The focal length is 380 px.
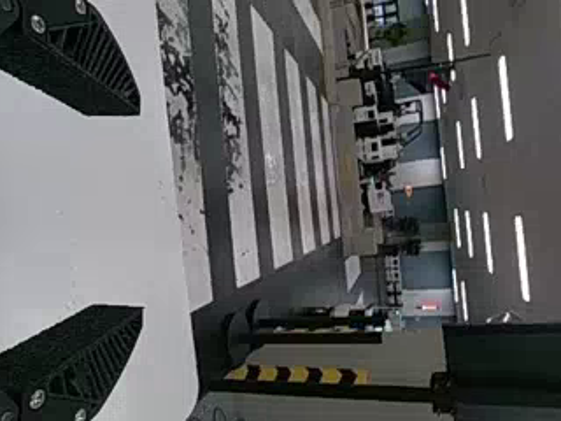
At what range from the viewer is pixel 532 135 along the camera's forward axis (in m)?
4.721

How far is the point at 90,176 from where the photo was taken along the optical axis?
1.376ft

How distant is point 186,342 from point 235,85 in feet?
8.010

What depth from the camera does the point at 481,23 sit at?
6588 mm

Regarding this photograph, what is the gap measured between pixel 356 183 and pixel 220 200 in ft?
18.802

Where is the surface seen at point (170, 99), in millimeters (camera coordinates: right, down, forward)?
(-559, -568, 1932)

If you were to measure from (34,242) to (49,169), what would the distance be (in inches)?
2.94

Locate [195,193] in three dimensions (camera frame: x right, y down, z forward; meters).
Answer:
(-0.467, -0.092, 2.089)

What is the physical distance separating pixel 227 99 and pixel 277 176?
1.042m

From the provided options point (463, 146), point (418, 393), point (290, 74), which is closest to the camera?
point (418, 393)

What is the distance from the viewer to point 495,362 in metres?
1.278

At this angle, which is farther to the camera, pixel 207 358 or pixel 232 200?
pixel 232 200

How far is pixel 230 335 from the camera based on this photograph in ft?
7.374

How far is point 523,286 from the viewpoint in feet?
18.288

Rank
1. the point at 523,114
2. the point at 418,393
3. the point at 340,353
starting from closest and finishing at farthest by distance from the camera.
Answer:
the point at 418,393 < the point at 340,353 < the point at 523,114

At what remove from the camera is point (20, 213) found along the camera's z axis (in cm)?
33.9

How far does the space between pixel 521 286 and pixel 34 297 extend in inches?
262.63

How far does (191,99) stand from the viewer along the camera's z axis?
2139mm

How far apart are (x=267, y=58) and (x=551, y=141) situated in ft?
10.650

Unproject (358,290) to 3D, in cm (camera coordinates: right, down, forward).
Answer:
(161.0, 165.3, 789.3)

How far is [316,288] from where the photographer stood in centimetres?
450.2

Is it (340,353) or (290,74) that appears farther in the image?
(290,74)

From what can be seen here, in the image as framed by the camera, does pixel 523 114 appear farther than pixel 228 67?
Yes
